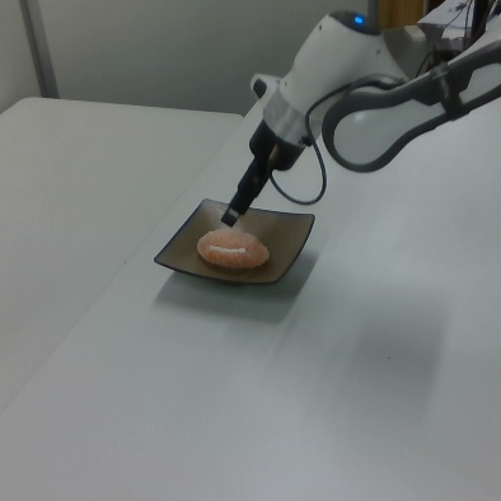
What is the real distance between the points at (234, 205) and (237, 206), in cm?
0.4
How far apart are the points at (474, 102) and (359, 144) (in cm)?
14.0
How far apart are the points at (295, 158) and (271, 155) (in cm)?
3.8
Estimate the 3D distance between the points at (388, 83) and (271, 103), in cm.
16.7
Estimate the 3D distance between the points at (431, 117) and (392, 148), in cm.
5.8
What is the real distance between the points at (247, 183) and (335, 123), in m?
0.190
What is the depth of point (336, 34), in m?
0.976
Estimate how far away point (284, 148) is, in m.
1.088
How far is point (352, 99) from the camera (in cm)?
93.9
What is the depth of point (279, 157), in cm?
109.9
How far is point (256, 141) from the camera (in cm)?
110.8
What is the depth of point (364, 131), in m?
0.934
